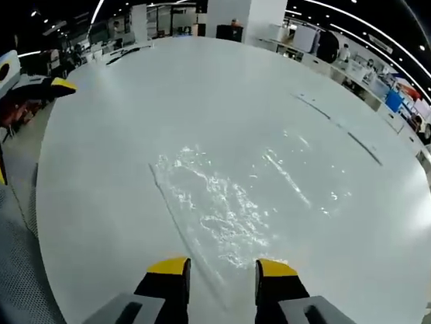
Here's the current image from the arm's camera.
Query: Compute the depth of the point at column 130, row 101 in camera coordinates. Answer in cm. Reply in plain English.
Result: Measured from the camera, the point at column 130, row 101 is 29.3 centimetres away.
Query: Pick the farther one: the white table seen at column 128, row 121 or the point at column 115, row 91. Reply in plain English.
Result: Out of the white table seen at column 128, row 121 and the point at column 115, row 91, the one further from the camera is the point at column 115, row 91.
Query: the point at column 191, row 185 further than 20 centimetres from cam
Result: No
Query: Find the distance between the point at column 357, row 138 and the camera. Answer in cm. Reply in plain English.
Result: Measured from the camera, the point at column 357, row 138 is 28.6 centimetres away.
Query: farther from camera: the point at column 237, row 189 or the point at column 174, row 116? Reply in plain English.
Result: Of the point at column 237, row 189 and the point at column 174, row 116, the more distant from the viewpoint is the point at column 174, row 116.
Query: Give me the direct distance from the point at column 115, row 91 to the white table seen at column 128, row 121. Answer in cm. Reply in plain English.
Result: The vector from the point at column 115, row 91 to the white table seen at column 128, row 121 has a length of 18.9 centimetres.
